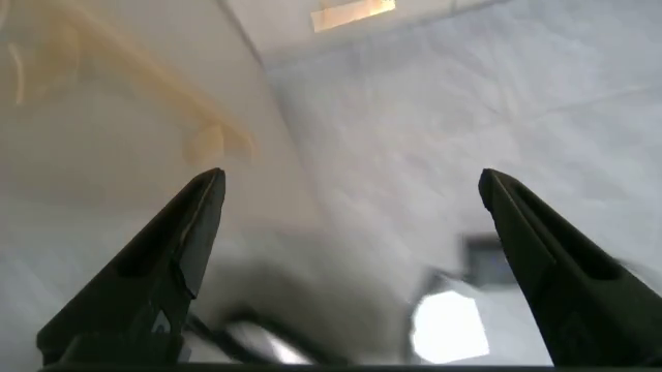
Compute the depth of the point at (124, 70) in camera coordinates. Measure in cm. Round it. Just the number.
63

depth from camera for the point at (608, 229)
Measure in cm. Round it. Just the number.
75

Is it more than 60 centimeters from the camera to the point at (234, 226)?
yes

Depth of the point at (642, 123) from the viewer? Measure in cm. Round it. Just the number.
77

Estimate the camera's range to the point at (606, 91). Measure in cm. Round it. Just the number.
79

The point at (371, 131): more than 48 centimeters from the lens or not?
yes

